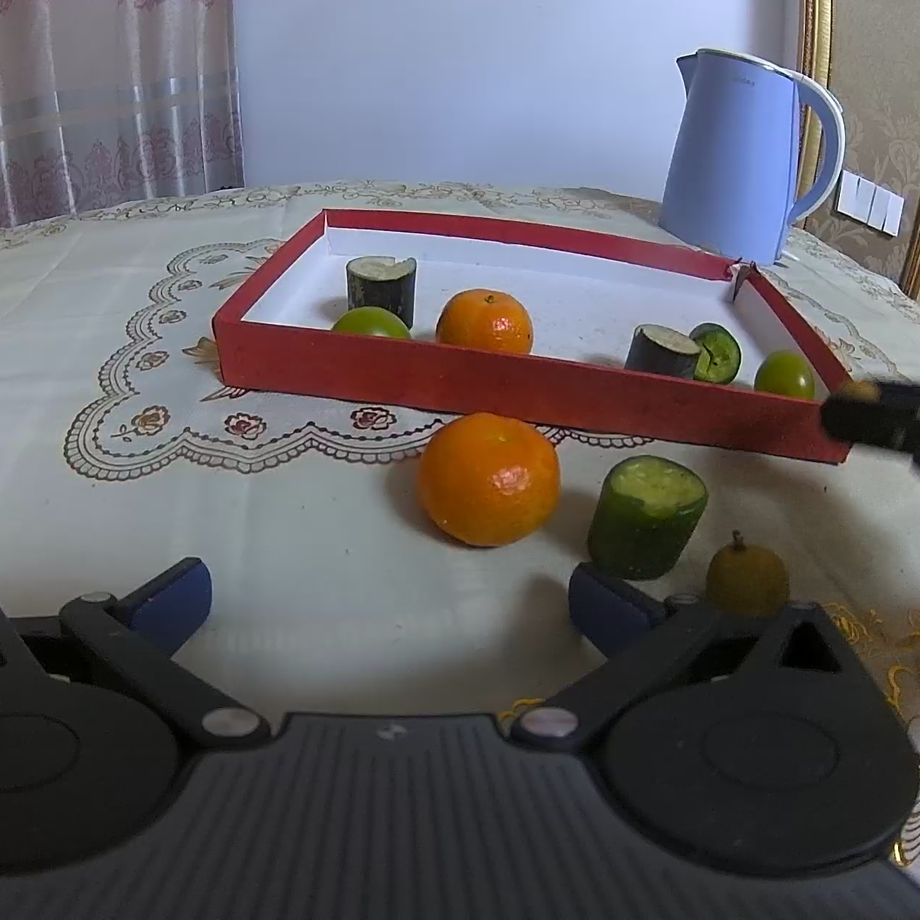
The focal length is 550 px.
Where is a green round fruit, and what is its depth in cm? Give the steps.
Location: (379, 322)
Edge pixels: (340, 317), (404, 324)
Span in the image = sqrt((404 - 340)^2 + (324 - 317)^2) = 64 px
True span ≈ 2.7 cm
Distance = focal length * true span / span in the image = 550 * 2.7 / 64 = 23.2 cm
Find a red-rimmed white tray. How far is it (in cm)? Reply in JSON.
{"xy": [586, 289], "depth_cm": 33.9}
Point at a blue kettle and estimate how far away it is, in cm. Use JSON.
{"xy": [727, 200], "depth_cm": 45.0}
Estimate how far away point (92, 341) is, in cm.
27.5
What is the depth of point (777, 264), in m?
0.49
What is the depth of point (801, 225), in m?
0.78
